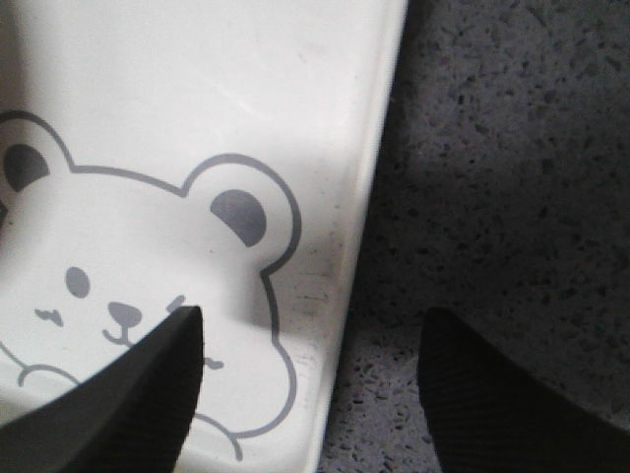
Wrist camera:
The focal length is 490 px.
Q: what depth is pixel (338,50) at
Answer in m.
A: The camera is 0.116 metres from pixel (338,50).
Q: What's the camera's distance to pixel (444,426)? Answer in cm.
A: It's roughly 10.4 centimetres from the lens.
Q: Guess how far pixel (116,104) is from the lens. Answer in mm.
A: 136 millimetres, roughly.
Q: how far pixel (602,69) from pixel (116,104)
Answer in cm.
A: It comes to 12.1 centimetres.
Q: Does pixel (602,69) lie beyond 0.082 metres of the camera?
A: Yes.
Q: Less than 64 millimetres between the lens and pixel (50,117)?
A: No.
